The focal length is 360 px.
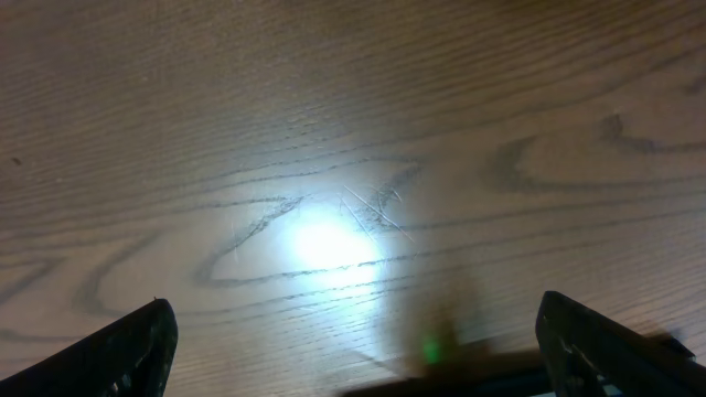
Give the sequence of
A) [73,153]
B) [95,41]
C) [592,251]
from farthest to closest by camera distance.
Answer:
[592,251] → [73,153] → [95,41]

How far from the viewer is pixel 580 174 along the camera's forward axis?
0.248 meters

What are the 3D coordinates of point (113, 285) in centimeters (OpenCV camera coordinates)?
(-18.5, 6.9, 27.8)

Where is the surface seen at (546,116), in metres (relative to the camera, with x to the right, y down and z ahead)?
(0.129, -0.053, 0.233)

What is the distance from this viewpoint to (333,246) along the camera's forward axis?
267mm

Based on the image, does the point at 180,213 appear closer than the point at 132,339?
No

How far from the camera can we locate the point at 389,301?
11.21 inches

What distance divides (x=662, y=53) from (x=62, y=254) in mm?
434

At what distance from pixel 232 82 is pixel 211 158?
0.053 meters

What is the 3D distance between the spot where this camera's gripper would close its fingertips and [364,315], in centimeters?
20.5

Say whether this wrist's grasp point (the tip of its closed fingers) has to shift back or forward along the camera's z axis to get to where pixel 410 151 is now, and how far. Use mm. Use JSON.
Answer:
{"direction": "forward", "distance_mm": 146}

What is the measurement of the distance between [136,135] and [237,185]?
7.3cm

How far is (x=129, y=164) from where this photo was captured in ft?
0.797

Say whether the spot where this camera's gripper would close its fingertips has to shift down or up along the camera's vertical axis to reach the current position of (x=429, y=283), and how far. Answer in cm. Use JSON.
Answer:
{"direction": "down", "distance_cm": 3.3}

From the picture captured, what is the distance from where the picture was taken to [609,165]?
246mm

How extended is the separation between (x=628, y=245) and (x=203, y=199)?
316mm

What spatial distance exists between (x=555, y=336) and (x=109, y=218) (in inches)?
11.12

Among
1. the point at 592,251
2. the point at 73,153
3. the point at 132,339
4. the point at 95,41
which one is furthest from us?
the point at 592,251

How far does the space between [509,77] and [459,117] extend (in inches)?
1.50

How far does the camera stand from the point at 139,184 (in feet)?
0.815

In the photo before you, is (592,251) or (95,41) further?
(592,251)

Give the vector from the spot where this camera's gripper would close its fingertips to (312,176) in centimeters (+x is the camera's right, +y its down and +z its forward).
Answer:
(-2.5, -4.9, 15.2)

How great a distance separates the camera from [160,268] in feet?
0.895

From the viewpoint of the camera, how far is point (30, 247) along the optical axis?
26.5 cm

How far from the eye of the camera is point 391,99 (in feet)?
0.752

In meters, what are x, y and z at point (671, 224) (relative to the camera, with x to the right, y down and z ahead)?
(0.237, 0.020, 0.262)

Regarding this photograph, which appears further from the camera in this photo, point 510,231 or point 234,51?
point 510,231
